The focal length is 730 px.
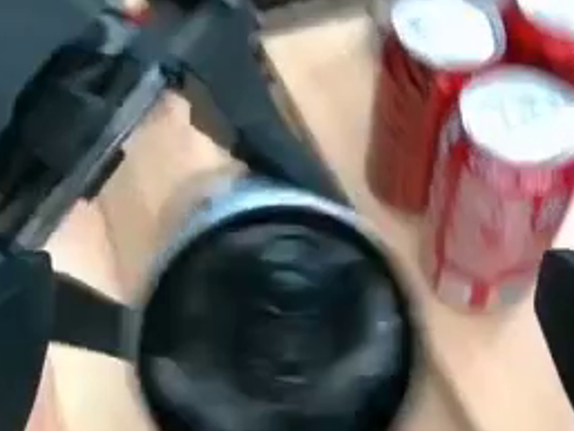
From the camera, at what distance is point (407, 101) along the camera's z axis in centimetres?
37.5

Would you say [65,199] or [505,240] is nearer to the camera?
[65,199]

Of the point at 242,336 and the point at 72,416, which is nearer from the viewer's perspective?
the point at 242,336

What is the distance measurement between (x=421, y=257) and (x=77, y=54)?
284mm

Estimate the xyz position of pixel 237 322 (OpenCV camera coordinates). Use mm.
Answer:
(-10, 22, 151)

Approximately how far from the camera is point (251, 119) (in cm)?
21.3

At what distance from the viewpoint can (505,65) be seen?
0.382 m

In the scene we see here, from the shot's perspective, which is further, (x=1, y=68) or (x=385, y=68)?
(x=385, y=68)

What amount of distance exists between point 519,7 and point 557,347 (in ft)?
1.011

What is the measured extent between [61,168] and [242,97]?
55 millimetres

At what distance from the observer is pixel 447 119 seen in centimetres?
34.8

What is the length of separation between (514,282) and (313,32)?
26.0 cm

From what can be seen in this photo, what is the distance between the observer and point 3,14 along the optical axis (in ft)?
0.497

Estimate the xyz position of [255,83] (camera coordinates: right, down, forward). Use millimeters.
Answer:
(-9, -39, 212)

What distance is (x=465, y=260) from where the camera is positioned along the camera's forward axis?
377 mm

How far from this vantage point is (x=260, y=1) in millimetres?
614

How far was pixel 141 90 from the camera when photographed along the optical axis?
8.25 inches

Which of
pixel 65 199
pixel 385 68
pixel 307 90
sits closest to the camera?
pixel 65 199

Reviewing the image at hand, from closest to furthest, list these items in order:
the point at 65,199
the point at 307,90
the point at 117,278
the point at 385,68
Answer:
the point at 65,199, the point at 385,68, the point at 117,278, the point at 307,90

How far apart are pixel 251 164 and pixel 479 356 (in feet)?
0.727

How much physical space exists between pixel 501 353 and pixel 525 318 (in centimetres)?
2.7

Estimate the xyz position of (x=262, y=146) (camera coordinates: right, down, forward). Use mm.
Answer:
(-8, -21, 214)

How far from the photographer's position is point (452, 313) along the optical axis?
41.2 centimetres
